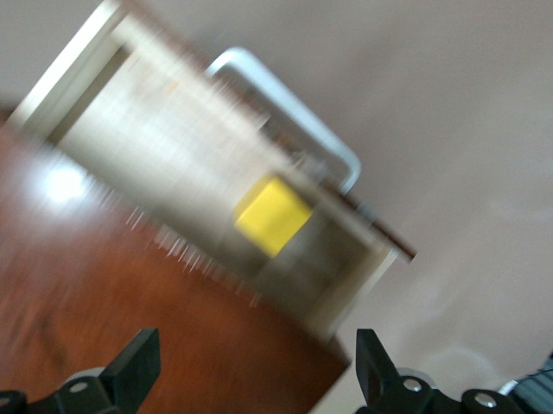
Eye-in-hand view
Out of the block and the tray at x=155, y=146, which is closer to the end effector?
[A] the block
[B] the tray
A
